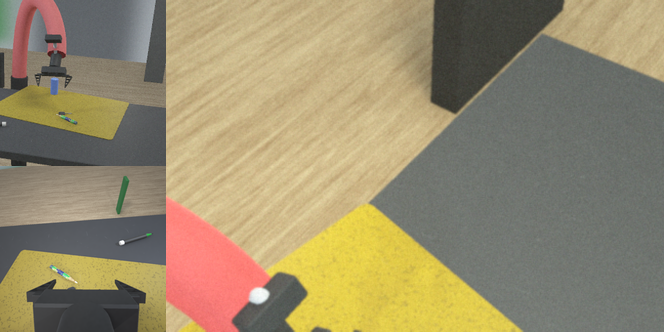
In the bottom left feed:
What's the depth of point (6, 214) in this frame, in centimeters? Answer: 176.6
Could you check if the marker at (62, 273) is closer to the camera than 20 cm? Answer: No.
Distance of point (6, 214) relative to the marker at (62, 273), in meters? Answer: 2.190
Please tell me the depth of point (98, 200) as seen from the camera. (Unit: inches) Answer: 69.1
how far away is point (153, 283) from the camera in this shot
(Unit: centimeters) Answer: 24.6
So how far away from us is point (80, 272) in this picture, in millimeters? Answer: 281
